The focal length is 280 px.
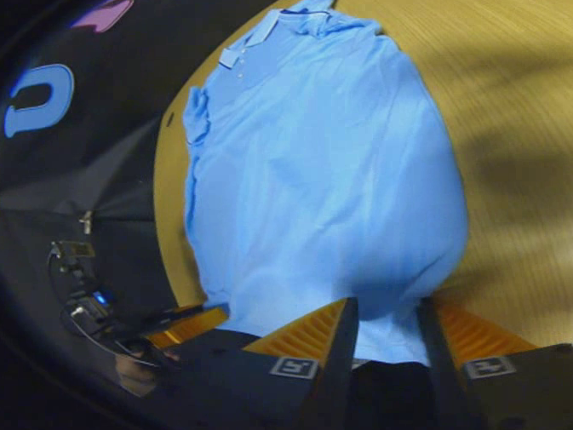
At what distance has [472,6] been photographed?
110 millimetres

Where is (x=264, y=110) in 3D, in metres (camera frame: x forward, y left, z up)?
(0.301, 0.034, 0.136)

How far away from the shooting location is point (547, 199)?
92 millimetres

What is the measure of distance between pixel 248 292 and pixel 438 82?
281 millimetres

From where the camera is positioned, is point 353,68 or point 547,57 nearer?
point 547,57

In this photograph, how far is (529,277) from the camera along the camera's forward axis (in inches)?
3.92

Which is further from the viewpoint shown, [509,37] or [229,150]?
[229,150]

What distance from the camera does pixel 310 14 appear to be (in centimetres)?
24.8

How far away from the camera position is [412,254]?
0.15 metres

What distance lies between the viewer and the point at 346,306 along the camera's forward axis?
142 millimetres

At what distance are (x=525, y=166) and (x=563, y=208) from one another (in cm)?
3.5

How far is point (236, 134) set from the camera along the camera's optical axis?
1.139ft

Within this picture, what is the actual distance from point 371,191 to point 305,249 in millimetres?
80

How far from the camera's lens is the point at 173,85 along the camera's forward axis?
2.269 feet

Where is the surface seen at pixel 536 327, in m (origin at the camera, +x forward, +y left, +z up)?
(0.092, -0.130, -0.080)

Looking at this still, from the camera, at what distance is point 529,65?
0.299 ft

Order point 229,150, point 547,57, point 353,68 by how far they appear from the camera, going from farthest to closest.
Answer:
point 229,150
point 353,68
point 547,57

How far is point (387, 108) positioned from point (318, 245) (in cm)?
12.9

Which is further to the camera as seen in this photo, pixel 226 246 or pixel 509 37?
pixel 226 246

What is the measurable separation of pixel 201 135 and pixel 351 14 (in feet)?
1.02

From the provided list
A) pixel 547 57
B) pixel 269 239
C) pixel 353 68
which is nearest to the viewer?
pixel 547 57

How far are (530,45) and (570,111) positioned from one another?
0.203 feet

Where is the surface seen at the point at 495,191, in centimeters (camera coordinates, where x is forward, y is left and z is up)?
(11.7, -11.4, 1.4)
